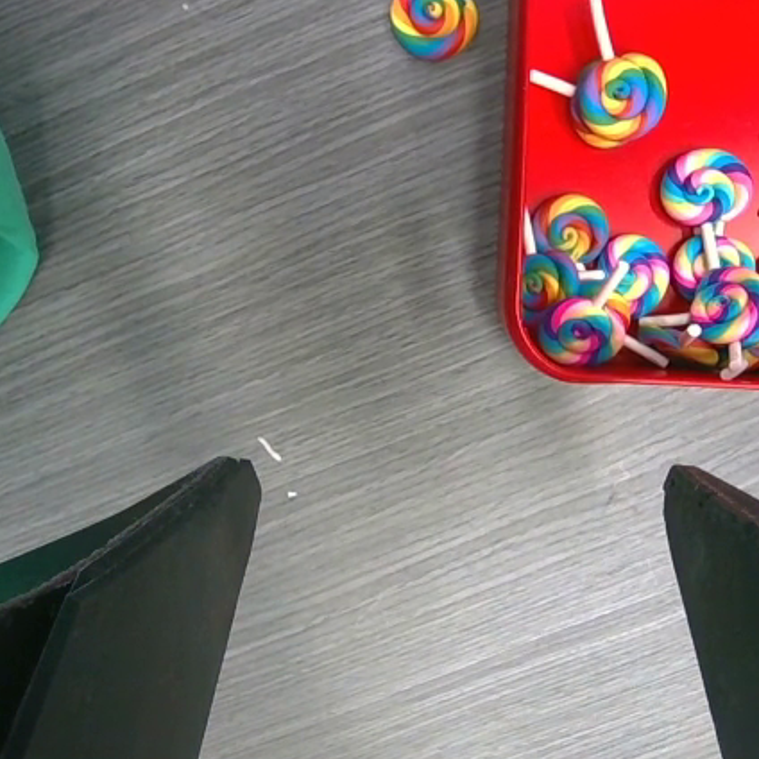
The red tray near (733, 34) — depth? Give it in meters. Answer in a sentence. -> Seen from the camera, the red tray near (733, 34) lies at a depth of 0.223 m.
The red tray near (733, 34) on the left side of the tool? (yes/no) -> No.
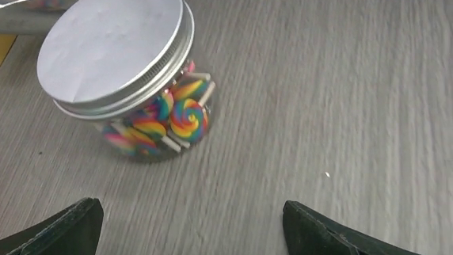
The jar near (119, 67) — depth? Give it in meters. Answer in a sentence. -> Seen from the camera, the jar near (119, 67) lies at a depth of 0.136 m.
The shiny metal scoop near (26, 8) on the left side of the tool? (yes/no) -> Yes.
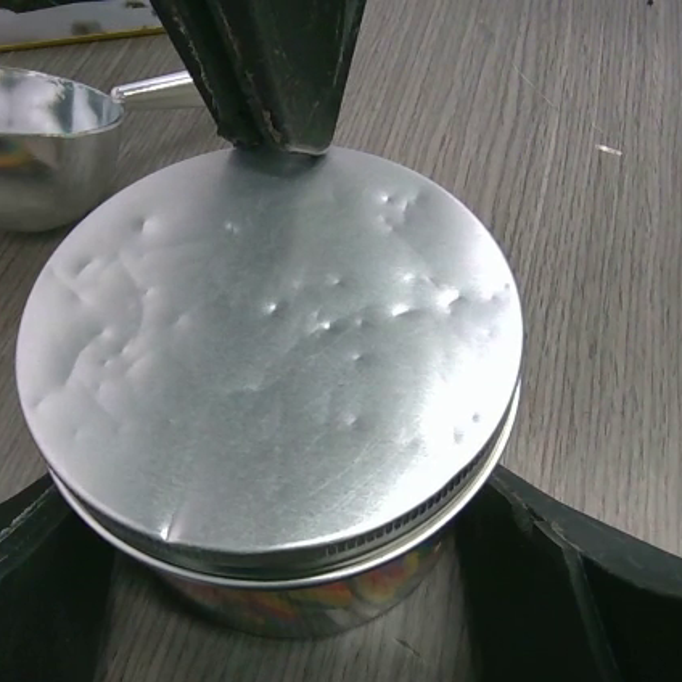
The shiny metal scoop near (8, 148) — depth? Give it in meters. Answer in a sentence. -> Seen from the camera, the shiny metal scoop near (8, 148) lies at a depth of 0.158 m.
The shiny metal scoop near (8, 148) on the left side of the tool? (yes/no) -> Yes.
